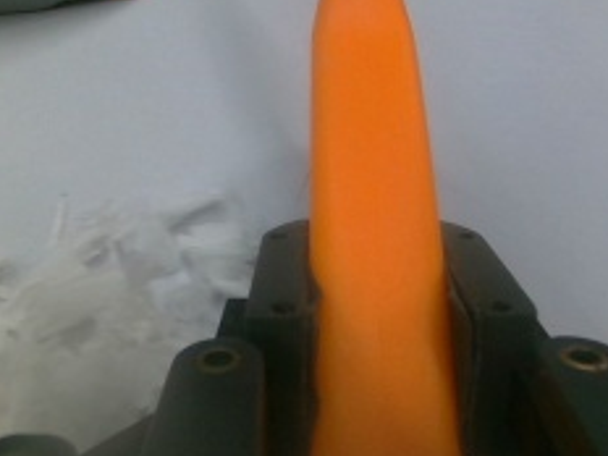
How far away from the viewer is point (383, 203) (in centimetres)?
8.9

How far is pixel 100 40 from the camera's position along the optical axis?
0.217 metres

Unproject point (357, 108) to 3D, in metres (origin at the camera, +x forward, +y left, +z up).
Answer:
(0.096, -0.009, 0.020)

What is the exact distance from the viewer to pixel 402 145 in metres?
0.094

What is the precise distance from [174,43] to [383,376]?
0.575 feet

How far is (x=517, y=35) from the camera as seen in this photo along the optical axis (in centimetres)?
21.9

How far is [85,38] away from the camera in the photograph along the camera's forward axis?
218mm

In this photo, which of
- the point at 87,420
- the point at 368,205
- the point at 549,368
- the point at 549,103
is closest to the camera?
the point at 549,368

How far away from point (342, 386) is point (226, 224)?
0.341ft

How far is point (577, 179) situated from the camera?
185mm

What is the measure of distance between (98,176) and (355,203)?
12.1 centimetres

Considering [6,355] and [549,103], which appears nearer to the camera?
[6,355]

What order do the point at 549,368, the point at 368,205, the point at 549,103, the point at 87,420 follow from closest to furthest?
1. the point at 549,368
2. the point at 368,205
3. the point at 87,420
4. the point at 549,103

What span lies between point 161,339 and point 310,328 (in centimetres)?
9.0

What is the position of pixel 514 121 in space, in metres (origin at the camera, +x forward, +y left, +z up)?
(0.197, -0.074, 0.037)

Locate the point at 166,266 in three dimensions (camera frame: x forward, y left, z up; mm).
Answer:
(169, 40, -11)

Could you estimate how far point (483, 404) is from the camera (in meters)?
0.076

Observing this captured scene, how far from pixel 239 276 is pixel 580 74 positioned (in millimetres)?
147

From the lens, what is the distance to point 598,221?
0.581 feet

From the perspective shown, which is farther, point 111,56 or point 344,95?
point 111,56

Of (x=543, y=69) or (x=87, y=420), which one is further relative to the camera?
(x=543, y=69)

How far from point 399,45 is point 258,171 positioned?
9.4cm

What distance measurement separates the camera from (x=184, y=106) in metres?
0.201
